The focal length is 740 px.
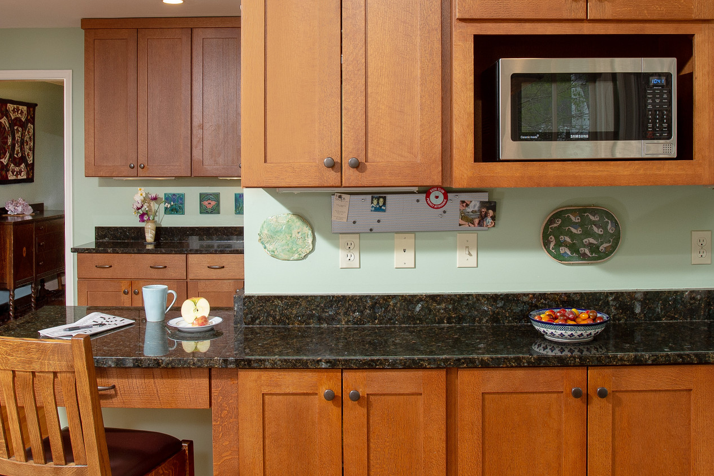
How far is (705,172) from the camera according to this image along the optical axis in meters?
2.02

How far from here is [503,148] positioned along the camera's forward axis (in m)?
2.02

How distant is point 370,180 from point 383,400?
601mm

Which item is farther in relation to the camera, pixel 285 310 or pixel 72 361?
pixel 285 310

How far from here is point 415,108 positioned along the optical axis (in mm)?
2051

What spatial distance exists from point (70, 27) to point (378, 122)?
3.66 metres

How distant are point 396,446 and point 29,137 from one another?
6002mm

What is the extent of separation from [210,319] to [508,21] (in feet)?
4.35

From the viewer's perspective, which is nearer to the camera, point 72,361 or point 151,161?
point 72,361

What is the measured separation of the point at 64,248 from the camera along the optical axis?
21.3ft

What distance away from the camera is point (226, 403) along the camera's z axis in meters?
2.03

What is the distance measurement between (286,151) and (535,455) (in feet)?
3.51

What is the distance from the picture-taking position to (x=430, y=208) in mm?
2354

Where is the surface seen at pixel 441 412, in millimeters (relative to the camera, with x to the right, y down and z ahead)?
(226, 463, 1995)

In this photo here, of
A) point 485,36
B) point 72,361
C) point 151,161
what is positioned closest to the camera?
point 72,361

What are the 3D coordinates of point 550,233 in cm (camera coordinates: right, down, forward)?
(62, -2, 238)

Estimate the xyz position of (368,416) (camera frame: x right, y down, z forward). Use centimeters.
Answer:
(3, 47, 200)

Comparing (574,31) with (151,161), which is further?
(151,161)

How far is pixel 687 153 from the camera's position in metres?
2.05

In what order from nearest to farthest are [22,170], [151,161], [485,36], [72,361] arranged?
[72,361]
[485,36]
[151,161]
[22,170]

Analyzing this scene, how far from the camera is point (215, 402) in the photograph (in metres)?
2.03

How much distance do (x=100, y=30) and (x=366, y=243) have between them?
3167 mm

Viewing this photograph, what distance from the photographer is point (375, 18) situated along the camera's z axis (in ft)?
6.67
